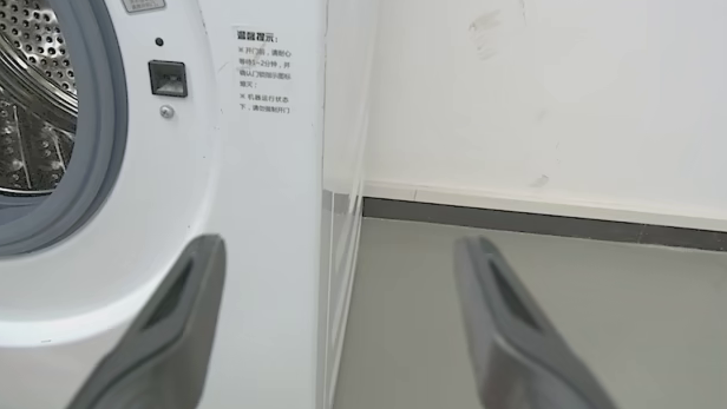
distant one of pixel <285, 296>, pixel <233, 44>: pixel <285, 296>
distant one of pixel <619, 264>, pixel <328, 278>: pixel <619, 264>
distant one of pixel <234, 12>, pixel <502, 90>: pixel <502, 90>
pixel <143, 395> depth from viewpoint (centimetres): 7.7
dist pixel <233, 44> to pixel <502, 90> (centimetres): 69.0
